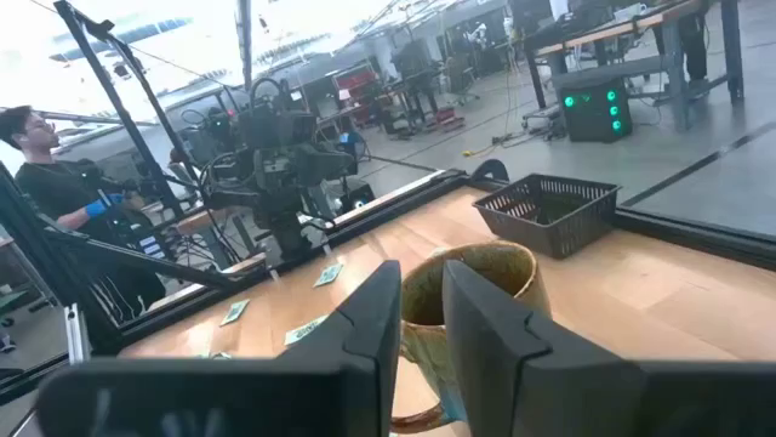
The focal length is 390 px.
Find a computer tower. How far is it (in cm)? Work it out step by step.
Pixel: (594, 102)
Endpoints: (590, 83), (601, 141)
Size in pixels = sqrt((601 - 590)**2 + (141 - 83)**2) = 59 px
Real size ~ 51.0 cm
Depth = focal length * real size / size in pixels = 390 * 51.0 / 59 = 337.1 cm
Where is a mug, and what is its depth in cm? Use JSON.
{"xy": [500, 260], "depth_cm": 29.2}
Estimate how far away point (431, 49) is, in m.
4.427
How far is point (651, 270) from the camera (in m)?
0.369
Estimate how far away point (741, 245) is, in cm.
33.5
